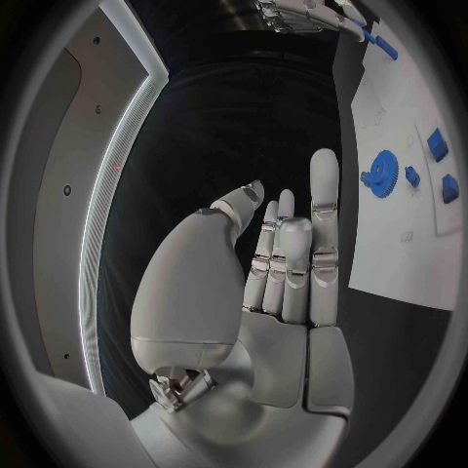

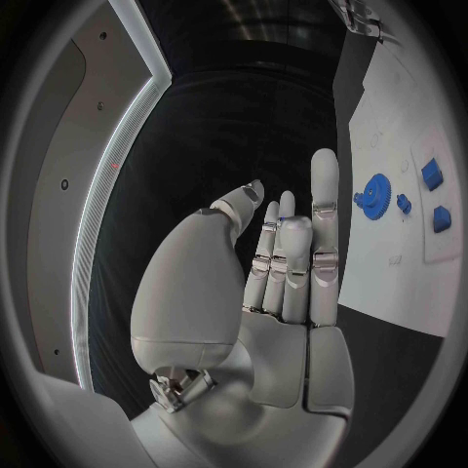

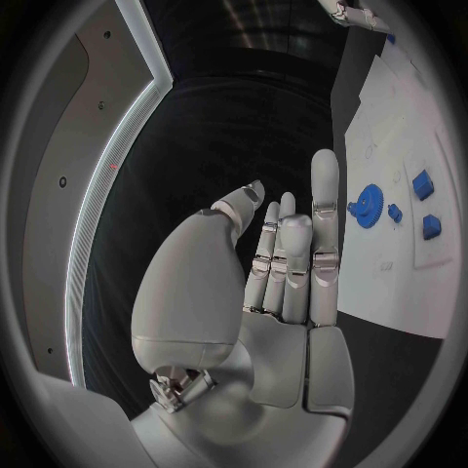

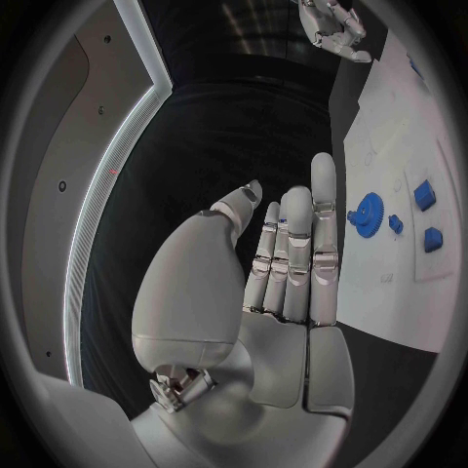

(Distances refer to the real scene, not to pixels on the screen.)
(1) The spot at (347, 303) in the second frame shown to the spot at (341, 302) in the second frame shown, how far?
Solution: Around 0.017 m.
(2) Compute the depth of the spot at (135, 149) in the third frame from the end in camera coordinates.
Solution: 1.001 m or so.
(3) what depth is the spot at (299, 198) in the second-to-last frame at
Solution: That's 0.563 m.
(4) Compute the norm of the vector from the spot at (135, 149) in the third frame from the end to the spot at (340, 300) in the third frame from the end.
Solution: Somewhere around 1.660 m.
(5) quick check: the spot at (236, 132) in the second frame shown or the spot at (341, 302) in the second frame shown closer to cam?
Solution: The spot at (341, 302) in the second frame shown, by the look of it.
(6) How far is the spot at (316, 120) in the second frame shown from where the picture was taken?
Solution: Roughly 0.582 m from the viewpoint.
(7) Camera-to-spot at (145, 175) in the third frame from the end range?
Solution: 0.830 m.
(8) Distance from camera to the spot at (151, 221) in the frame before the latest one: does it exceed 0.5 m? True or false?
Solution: True
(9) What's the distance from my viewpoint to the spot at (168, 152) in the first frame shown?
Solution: Its depth is about 0.781 m.
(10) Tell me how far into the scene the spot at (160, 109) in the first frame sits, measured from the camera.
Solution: It's about 0.970 m away.
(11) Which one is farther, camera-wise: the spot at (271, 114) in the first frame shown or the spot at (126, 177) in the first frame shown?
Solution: That's the spot at (126, 177) in the first frame shown.
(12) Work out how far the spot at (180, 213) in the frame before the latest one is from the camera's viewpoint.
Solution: Depth: 0.672 m.
